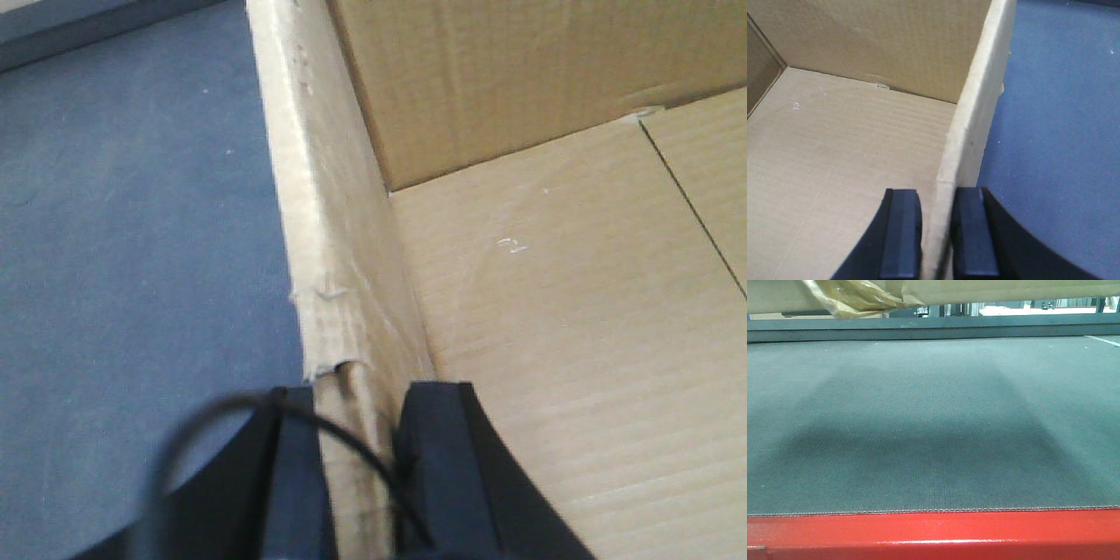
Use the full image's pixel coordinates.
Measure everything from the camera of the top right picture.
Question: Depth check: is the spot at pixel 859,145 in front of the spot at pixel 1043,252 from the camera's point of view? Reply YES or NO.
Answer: NO

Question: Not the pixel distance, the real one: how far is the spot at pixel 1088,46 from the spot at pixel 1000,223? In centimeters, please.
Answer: About 69.8 cm

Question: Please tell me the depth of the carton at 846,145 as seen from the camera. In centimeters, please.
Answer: About 31.7 cm

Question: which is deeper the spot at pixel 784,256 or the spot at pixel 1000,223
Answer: The spot at pixel 784,256

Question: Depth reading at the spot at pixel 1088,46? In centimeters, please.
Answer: About 65.8 cm

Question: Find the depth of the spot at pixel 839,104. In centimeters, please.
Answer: About 34.7 cm

